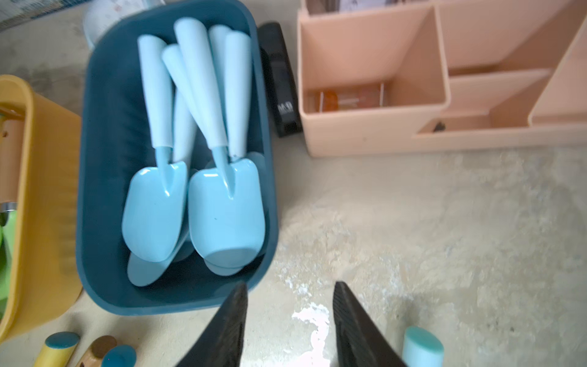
> Sideways adjustment for the peach desk organiser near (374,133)?
(A) right: 2.4 inches
(B) left: 2.4 inches
A
> Does the TCP fall short of the dark blue storage box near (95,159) after 9 inches along its heading?
(A) No
(B) Yes
A
> On the wrist camera, does the arm need to shift up or down to be pointed dead at the black stapler?
(A) up
(B) down
A
> From where this photo was taken, how far away is the peach desk organiser?
(A) 3.5 inches
(B) 10.0 inches
(C) 5.9 inches
(D) 2.1 inches
C
> Align with the dark blue storage box: left or right?
(A) left
(B) right
A
> need the TCP aimed at the dark blue storage box, camera frame up or down?
(A) down
(B) up
B
> Quick one: depth of the black stapler?
(A) 7.8 inches
(B) 4.0 inches
(C) 29.5 inches
(D) 15.1 inches
A
> What side-to-side motion aligns the claw with the black stapler (inches)?
left: 0.5 inches
